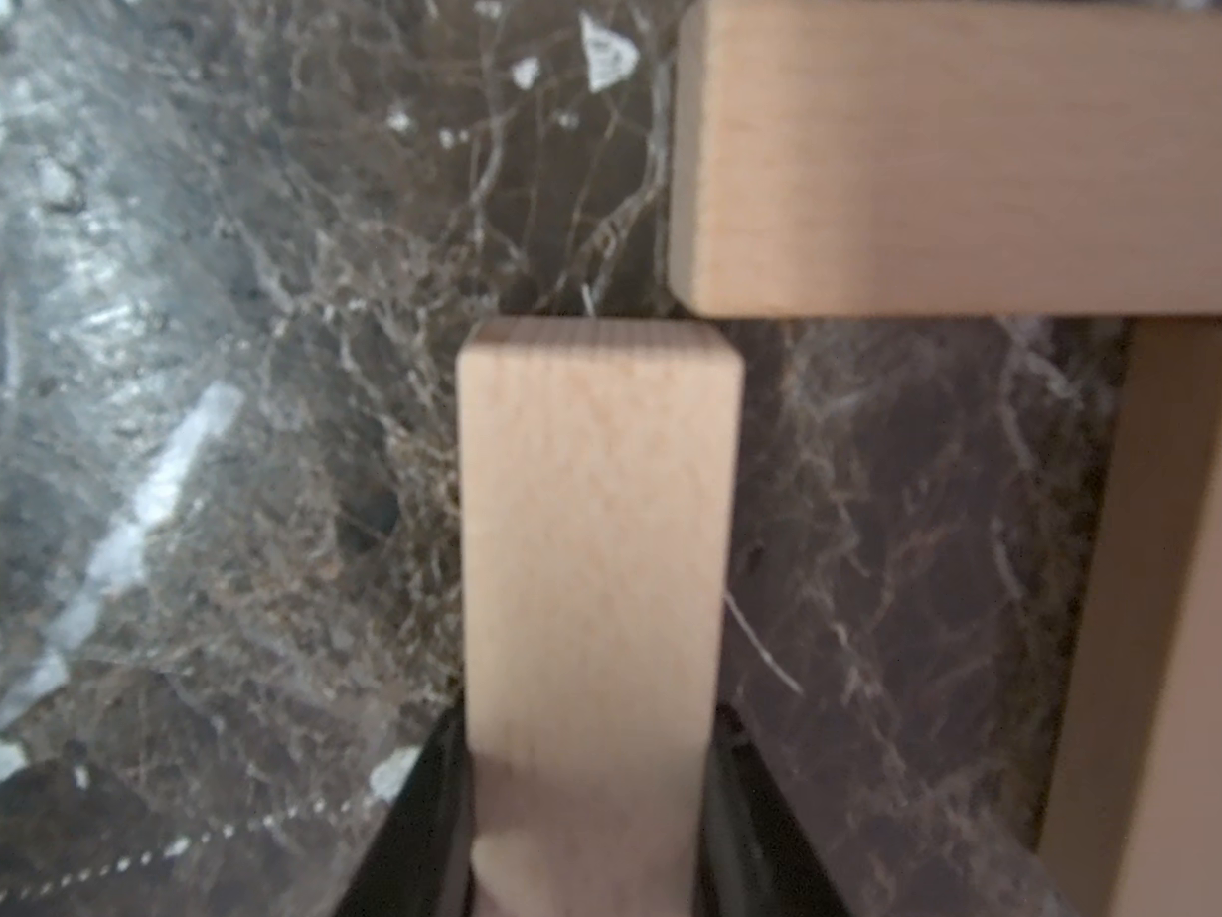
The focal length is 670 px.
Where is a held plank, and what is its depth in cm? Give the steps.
Position in the image: (596, 539)
Edges: (465, 638), (720, 642)
Apparent size = sqrt((720 - 465)**2 + (642 - 638)**2) = 255 px
Actual size ~ 2.9 cm
Distance from the camera = focal length * actual size / apparent size = 670 * 2.9 / 255 = 7.6 cm
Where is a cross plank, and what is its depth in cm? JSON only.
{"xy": [1083, 147], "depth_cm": 6.8}
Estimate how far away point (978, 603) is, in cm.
10.0
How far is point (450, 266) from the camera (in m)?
0.080
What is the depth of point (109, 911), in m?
0.099
